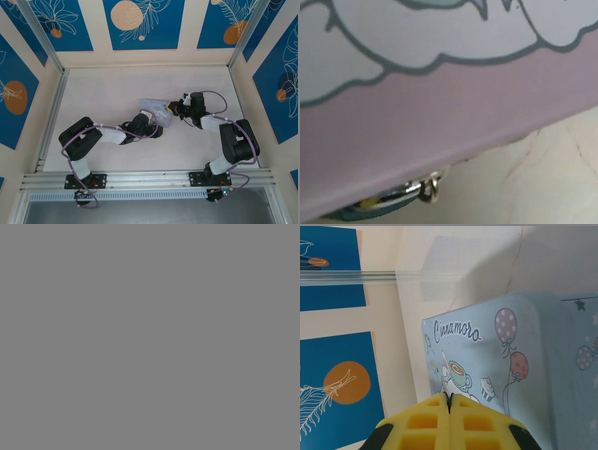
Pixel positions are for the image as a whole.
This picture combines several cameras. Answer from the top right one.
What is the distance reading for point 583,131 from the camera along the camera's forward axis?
0.156 m

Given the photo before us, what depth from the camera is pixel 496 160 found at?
13.4 centimetres

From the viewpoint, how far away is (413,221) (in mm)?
116

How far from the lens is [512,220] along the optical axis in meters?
0.132

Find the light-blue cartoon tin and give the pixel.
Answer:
(443,1)

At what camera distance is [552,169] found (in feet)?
0.475

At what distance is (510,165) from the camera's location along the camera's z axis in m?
0.136

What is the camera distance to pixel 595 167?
6.11 inches

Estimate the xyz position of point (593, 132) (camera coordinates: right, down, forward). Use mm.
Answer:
(58, 8, 158)

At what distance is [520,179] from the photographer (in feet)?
0.450

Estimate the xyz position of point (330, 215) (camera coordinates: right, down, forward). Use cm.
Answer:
(-3.2, 2.7, 10.5)

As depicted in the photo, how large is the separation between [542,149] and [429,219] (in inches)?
2.02

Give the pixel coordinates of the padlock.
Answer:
(375, 203)

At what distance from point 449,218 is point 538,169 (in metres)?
0.039
